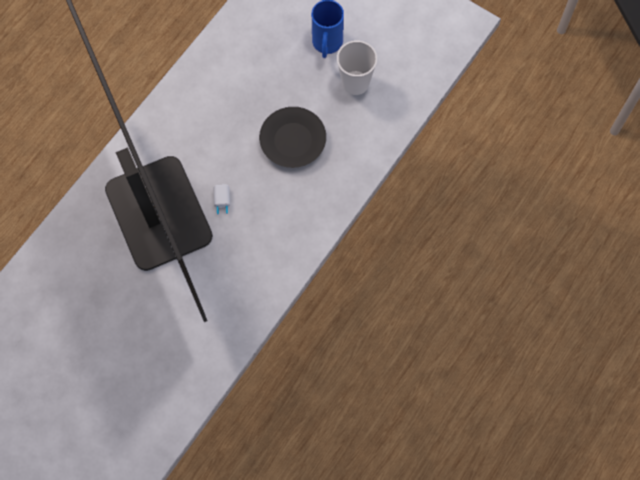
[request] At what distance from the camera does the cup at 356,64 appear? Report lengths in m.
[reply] ~2.29 metres.
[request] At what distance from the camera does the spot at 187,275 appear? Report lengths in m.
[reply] ~1.73 metres.
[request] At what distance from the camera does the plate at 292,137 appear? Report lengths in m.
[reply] ~2.26 metres.
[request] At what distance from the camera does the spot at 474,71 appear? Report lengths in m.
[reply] ~3.34 metres.
